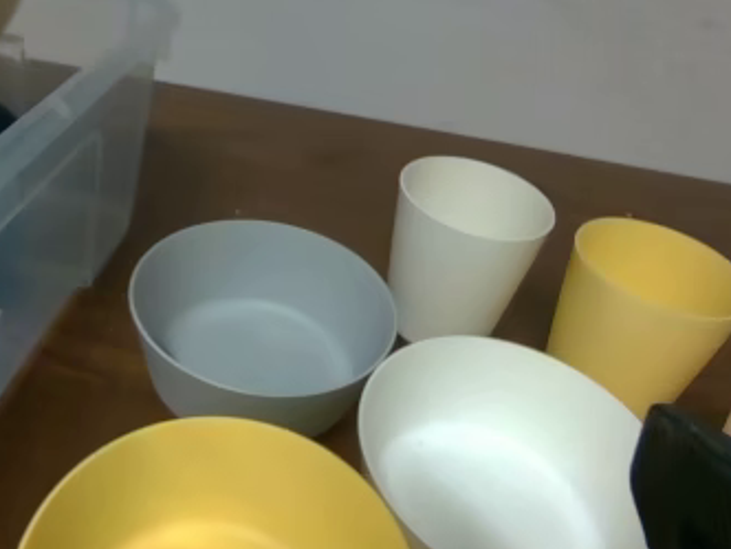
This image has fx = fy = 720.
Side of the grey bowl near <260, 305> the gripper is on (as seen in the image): right
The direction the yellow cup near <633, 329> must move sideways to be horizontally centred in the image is left.
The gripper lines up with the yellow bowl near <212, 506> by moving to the left.
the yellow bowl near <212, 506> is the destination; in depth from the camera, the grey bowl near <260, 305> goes closer
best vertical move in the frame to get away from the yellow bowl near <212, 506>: up
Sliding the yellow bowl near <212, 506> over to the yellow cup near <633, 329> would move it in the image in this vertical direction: up.
